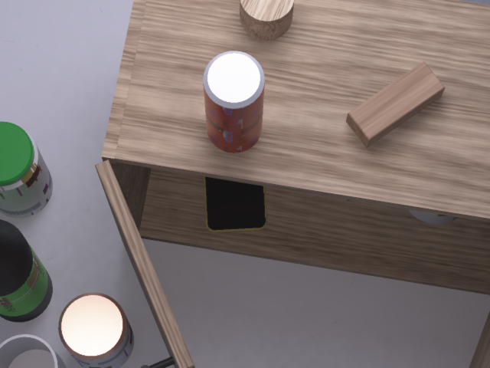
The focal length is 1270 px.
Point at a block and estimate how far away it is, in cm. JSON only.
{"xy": [395, 104], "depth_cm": 120.2}
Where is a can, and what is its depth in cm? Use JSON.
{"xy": [233, 101], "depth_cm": 108.8}
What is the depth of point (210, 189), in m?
1.51
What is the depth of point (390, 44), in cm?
124.8
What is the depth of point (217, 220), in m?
1.50
